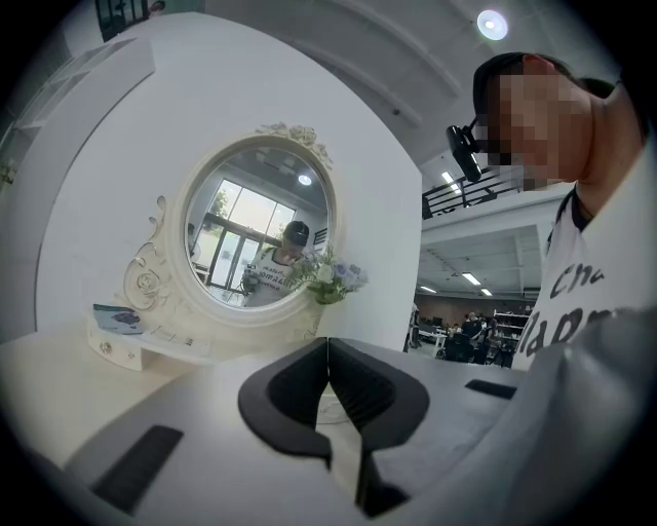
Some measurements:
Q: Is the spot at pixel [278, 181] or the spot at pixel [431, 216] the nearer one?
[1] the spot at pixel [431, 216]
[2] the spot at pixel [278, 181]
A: 2
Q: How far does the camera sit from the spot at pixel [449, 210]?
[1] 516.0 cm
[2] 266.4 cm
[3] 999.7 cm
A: 2
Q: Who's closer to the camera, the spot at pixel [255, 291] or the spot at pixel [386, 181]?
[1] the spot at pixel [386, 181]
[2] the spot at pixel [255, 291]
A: 2
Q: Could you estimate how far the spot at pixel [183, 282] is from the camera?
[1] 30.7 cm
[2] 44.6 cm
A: 1
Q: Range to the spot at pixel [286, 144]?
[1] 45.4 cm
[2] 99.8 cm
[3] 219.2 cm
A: 1
